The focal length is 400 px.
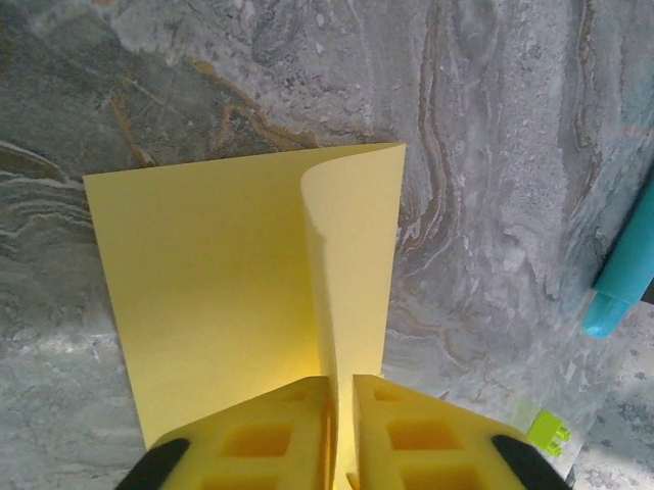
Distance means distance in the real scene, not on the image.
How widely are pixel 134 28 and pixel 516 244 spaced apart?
0.680ft

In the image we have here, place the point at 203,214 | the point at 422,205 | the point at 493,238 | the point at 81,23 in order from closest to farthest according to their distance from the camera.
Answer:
the point at 81,23 → the point at 203,214 → the point at 422,205 → the point at 493,238

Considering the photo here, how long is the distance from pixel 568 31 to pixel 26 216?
0.222 metres

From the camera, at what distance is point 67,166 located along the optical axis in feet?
0.275

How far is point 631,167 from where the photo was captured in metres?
0.299

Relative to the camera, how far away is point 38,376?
0.309ft

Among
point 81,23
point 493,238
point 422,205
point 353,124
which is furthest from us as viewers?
point 493,238

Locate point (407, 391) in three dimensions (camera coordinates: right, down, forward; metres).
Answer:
(0.015, 0.029, 0.079)

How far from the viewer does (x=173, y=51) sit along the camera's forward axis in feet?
0.291

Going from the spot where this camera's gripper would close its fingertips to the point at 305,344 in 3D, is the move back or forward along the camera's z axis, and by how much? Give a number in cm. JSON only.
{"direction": "forward", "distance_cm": 4.4}

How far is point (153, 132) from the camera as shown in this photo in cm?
9.2

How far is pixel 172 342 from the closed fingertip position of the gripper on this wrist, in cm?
4.9

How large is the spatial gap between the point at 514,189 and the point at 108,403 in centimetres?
19.3

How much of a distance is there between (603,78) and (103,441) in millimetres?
285

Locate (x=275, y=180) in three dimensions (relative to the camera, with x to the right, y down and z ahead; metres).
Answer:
(-0.016, -0.018, 0.113)

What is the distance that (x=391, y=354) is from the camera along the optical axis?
18.4 cm

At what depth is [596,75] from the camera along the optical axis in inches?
8.48

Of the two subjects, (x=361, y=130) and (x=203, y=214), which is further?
(x=361, y=130)

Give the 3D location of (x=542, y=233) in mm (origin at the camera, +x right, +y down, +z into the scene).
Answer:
(127, -7, 240)

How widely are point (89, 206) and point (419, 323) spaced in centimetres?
14.5

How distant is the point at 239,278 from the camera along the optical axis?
114 millimetres

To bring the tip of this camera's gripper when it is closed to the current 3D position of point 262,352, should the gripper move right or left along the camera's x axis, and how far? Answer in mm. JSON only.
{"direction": "left", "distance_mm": 24}

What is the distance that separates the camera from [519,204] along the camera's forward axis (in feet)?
0.692

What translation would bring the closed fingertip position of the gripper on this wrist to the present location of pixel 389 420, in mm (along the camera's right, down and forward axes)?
(9, -5, -23)

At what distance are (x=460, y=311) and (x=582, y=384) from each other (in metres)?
0.333

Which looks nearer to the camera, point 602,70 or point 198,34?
point 198,34

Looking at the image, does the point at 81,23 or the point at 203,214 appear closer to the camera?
the point at 81,23
